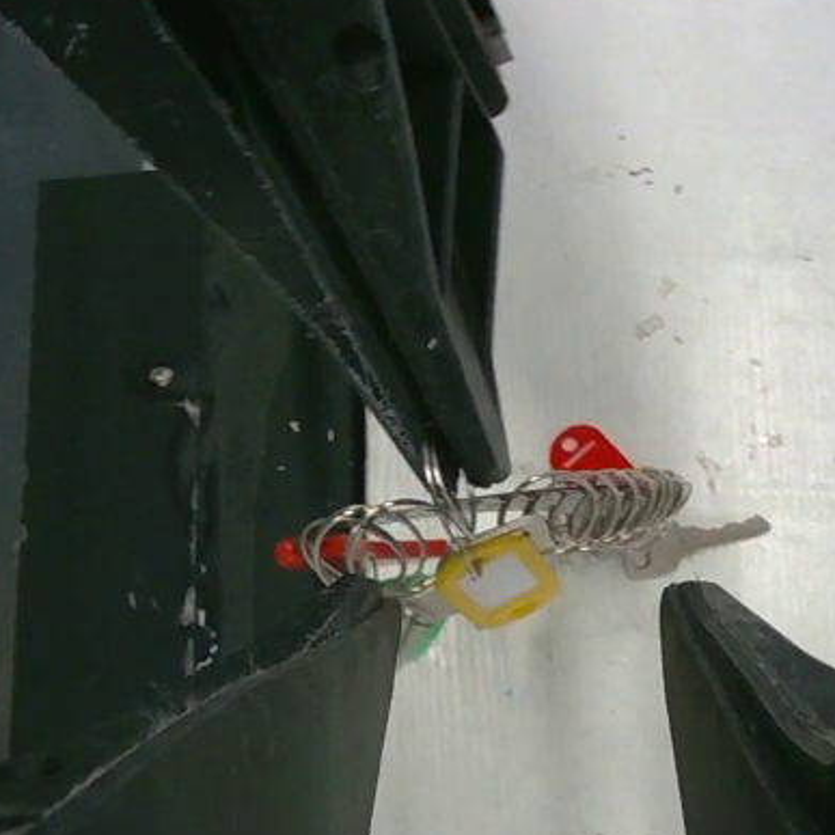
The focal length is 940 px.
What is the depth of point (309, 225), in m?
0.15
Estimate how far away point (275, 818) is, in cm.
8.7
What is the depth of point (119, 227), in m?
0.38
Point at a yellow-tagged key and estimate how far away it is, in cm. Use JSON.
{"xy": [495, 581], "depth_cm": 19.2}
